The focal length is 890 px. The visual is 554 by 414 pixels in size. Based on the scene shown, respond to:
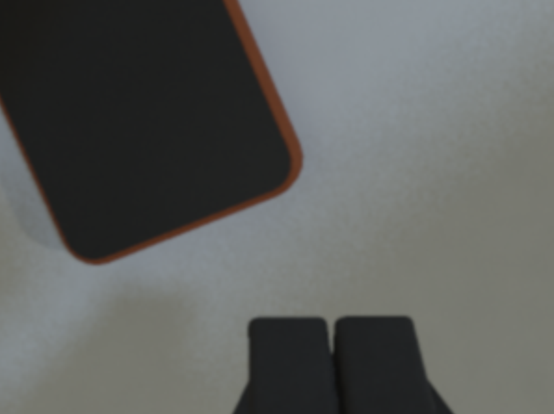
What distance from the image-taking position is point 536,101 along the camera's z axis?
0.700ft

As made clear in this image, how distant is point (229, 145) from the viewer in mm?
222

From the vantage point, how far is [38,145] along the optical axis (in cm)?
23.2

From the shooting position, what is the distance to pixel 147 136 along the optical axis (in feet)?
0.739

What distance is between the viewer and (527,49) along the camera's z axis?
21.1cm

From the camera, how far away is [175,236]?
232 mm

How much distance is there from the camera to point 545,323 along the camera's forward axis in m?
0.225

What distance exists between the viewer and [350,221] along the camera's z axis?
22.9 centimetres
